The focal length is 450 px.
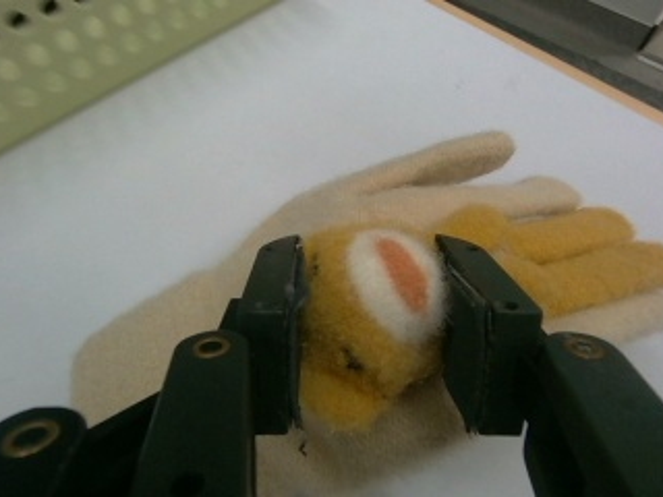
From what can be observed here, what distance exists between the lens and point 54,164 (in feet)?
0.724

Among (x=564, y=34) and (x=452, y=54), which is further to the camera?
(x=564, y=34)

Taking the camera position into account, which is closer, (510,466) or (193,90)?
(510,466)

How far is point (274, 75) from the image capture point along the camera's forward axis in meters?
0.255

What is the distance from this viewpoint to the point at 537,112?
24.2 centimetres

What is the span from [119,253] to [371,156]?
0.126 m

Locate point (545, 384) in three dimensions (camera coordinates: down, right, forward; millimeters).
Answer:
(21, 33, 69)

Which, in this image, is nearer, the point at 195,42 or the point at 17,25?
the point at 17,25

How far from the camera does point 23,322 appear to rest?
7.00 inches

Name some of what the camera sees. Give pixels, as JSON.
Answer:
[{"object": "cream glove", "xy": [214, 305]}]

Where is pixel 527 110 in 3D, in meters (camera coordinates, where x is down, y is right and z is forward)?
(-0.074, 0.105, 0.242)

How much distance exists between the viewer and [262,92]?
0.248 meters

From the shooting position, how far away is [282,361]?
0.250ft

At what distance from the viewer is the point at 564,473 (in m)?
0.063

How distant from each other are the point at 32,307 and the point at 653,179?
28.6 centimetres

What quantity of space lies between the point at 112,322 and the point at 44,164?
0.327ft

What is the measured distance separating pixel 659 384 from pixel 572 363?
0.133 m

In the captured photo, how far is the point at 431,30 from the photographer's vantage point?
11.01 inches
